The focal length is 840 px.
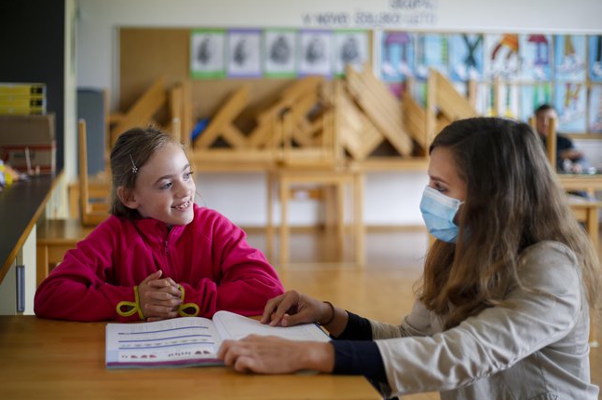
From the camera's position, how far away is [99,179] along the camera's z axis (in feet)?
18.6

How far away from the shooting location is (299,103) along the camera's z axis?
7339 millimetres

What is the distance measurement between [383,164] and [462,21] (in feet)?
5.12

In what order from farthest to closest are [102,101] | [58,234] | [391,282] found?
[102,101]
[391,282]
[58,234]

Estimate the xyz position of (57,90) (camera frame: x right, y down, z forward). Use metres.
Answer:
(-1.48, -0.66, 5.10)

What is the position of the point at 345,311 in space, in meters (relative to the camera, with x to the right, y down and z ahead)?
(0.08, 0.20, 1.51)

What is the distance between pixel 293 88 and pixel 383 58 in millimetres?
877

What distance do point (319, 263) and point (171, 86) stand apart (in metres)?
2.41

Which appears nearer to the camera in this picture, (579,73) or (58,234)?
(58,234)

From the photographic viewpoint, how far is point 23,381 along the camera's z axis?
108 cm

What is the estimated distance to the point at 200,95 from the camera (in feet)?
24.4

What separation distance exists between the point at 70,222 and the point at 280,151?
11.6ft

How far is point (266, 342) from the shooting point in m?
1.13

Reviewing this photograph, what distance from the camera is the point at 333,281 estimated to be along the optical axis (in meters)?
5.26

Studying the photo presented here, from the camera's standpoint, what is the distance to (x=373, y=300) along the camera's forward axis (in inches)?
183

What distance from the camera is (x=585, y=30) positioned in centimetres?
742

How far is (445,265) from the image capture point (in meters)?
1.48

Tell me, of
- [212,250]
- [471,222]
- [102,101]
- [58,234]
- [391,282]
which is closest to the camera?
[471,222]

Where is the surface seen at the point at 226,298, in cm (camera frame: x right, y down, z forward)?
(-14, 19, 159)

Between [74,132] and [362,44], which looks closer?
[74,132]

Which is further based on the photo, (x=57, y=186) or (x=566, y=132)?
(x=566, y=132)

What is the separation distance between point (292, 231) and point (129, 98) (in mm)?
1871

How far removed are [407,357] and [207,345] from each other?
29 cm
